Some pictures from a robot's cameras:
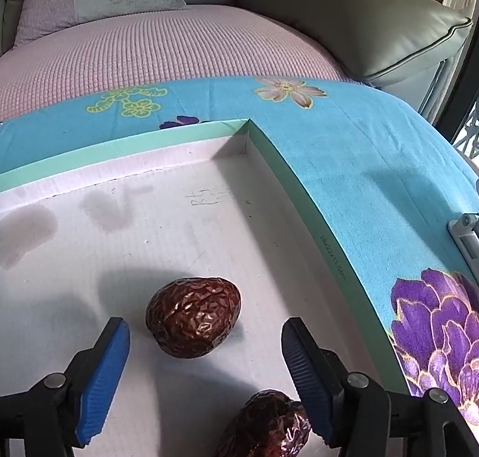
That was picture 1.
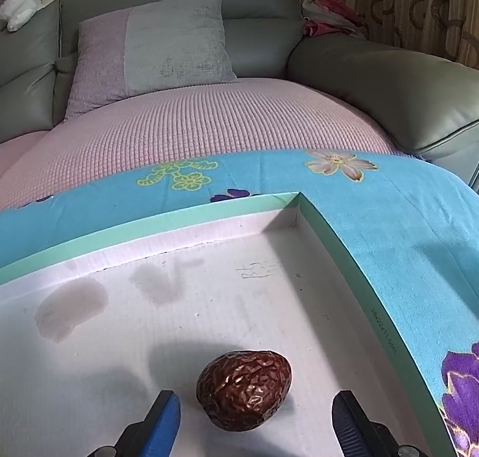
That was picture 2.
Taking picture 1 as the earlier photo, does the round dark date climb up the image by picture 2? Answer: No.
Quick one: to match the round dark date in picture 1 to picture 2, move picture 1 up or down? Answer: Down.
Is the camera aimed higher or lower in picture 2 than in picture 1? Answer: Higher.
